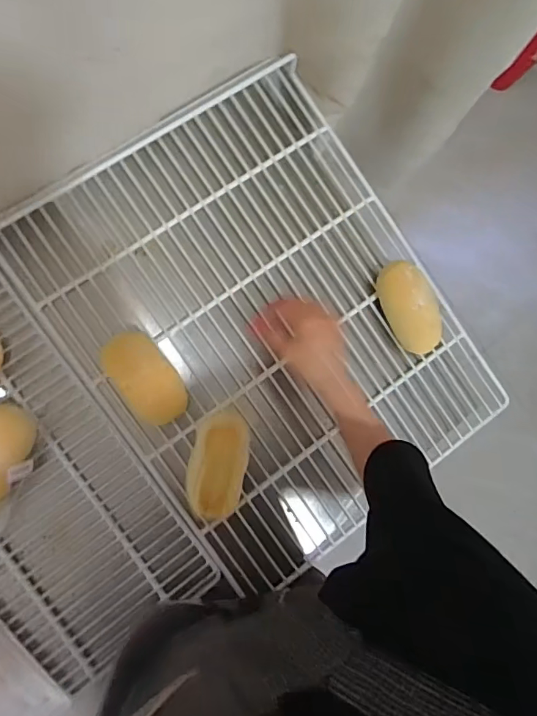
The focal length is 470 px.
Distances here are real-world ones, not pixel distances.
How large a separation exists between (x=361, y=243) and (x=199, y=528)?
1.468ft

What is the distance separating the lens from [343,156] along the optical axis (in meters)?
0.684

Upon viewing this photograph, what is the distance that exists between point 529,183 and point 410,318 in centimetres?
129.4

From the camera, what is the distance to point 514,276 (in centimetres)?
161.6

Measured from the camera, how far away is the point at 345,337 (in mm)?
669

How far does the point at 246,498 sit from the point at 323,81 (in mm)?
572

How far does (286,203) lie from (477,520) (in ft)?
5.151

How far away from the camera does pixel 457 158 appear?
1711 mm

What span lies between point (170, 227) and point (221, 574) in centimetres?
45.8

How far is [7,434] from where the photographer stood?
0.527 m

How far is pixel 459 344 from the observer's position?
0.693 metres

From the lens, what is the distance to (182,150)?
63.4cm

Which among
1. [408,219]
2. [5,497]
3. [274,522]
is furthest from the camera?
[408,219]

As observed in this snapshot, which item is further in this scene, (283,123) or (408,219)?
(408,219)

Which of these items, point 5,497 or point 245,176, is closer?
point 5,497

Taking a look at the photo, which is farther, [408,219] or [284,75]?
[408,219]

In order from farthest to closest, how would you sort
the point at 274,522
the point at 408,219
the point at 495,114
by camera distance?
the point at 408,219 → the point at 495,114 → the point at 274,522

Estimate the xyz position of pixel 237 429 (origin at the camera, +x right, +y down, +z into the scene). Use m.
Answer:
(-0.040, 0.090, 0.589)

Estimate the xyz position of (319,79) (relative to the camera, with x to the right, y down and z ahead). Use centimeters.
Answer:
(7.0, -38.0, 64.9)

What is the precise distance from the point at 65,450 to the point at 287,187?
46.0cm

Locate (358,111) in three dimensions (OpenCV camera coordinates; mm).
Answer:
(146, -402, 776)

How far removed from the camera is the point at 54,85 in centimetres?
49.8

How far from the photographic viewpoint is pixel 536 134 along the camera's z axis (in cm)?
158.6
